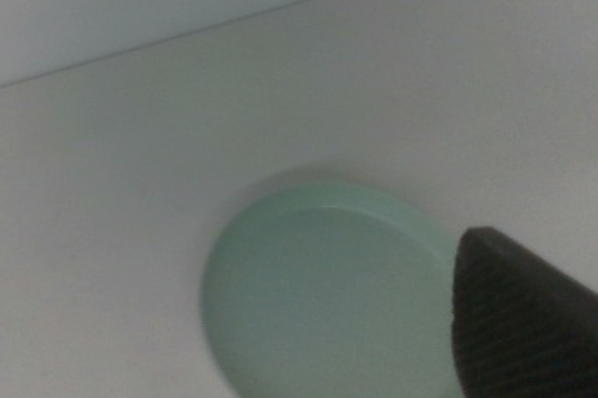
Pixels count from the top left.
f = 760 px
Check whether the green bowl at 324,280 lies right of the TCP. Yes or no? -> Yes.
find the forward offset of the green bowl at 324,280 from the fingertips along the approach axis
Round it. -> Around 35 cm.
